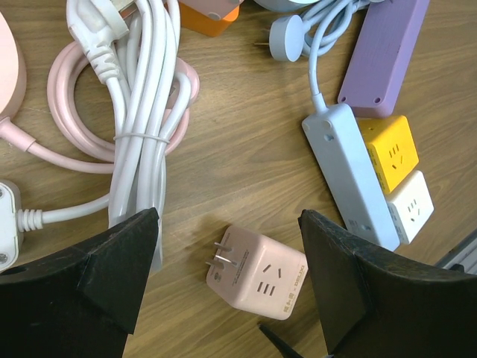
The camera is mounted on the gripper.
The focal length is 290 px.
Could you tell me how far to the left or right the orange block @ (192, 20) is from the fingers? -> left 3.0 cm
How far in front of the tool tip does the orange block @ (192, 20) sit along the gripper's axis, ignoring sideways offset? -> 15.2 cm
